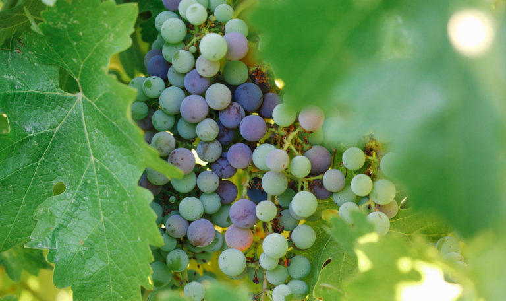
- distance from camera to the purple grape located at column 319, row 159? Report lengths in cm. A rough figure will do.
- 28 cm
